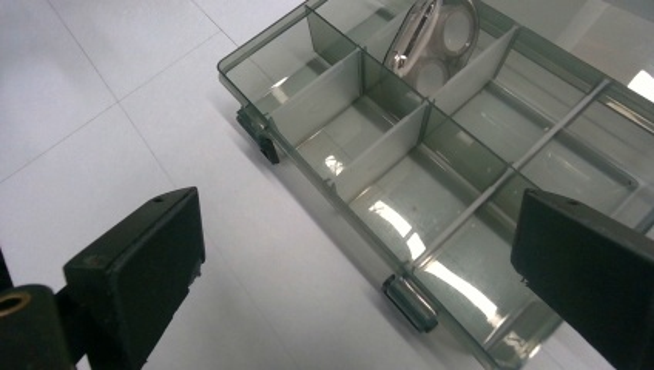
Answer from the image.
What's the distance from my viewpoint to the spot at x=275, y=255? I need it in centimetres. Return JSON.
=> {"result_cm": 18.2}
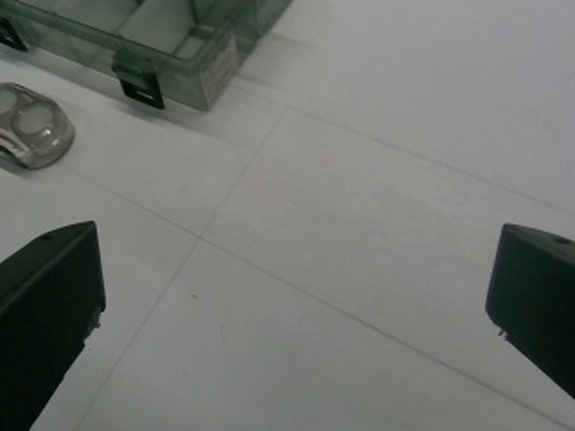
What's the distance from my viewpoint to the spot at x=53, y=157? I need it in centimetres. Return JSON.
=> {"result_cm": 21.0}
